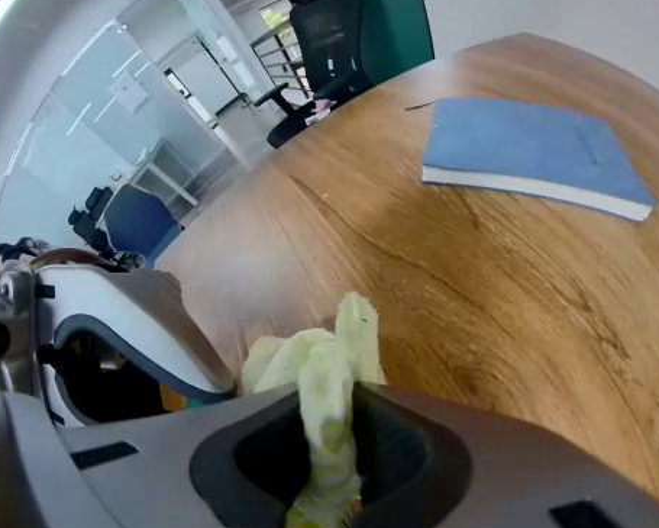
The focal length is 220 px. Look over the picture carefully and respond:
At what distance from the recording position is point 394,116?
0.251 m

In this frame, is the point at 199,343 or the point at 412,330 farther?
the point at 412,330

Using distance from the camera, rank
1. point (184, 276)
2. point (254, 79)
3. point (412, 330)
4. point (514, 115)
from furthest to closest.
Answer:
1. point (254, 79)
2. point (184, 276)
3. point (514, 115)
4. point (412, 330)

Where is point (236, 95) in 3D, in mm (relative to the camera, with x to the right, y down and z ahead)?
(-1888, -3443, 3683)

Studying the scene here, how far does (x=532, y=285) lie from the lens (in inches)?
4.42

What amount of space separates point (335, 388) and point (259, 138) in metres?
3.331

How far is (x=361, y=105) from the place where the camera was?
11.78 inches

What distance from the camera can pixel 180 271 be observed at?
0.902 feet

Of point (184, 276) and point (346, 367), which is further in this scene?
point (184, 276)

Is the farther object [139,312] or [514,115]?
[514,115]

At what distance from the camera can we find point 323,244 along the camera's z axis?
0.635ft

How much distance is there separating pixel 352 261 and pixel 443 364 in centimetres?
9.9

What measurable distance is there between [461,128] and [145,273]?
0.915ft

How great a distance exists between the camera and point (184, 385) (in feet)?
0.251

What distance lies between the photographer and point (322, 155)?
26.3 cm

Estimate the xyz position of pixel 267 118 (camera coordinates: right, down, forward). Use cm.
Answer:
(-97.7, -228.2, 303.8)

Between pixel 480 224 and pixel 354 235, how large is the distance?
3.98 inches

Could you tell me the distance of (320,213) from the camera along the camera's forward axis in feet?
0.700

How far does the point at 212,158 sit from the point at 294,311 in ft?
11.749

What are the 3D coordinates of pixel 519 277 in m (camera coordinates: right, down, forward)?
(0.126, 0.008, 0.118)

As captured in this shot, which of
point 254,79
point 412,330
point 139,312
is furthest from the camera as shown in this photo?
point 254,79

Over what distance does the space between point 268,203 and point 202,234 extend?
12.1 cm

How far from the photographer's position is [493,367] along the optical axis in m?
0.103
